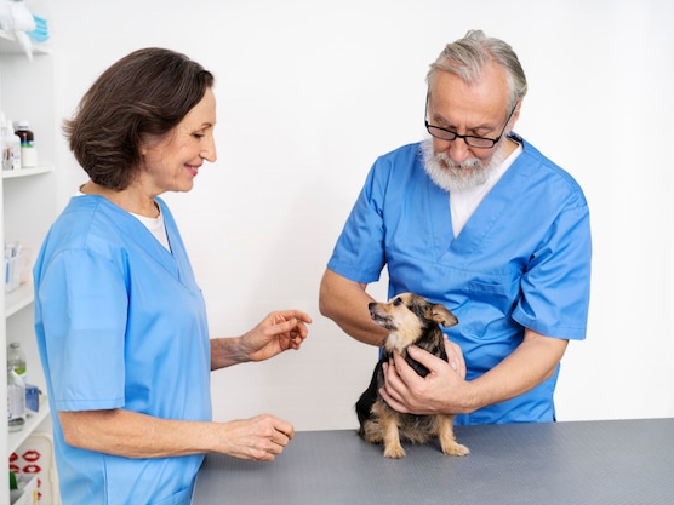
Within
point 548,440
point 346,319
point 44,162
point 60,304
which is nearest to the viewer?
point 60,304

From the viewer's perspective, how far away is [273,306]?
11.1 ft

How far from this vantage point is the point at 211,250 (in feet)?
11.0

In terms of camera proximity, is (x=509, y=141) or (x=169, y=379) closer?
(x=169, y=379)

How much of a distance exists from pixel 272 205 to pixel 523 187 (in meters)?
1.43

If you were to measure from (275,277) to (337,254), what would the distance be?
44.4 inches

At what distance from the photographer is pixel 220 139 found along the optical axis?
3.28m

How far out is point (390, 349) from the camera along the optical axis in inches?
71.5

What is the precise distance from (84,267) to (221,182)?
6.05 ft

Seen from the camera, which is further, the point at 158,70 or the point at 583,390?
the point at 583,390

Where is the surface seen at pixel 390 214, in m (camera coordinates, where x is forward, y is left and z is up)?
(2.18, -0.13, 0.09)

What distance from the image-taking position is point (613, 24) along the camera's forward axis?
3377 mm

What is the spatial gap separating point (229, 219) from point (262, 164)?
0.25 metres

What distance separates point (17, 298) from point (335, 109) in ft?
4.34

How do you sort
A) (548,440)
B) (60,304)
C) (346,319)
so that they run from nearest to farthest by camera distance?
(60,304), (548,440), (346,319)

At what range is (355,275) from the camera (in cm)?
225

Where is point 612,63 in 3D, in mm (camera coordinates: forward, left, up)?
(3395, -1067, 732)

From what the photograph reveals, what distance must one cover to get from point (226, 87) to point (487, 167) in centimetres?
150

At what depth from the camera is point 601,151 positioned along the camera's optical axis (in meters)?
3.44

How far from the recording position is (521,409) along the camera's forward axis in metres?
2.09

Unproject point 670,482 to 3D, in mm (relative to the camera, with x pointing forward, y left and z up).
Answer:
(1633, -621, -429)

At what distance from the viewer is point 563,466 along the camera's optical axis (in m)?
1.69

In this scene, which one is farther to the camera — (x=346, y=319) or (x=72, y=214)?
(x=346, y=319)
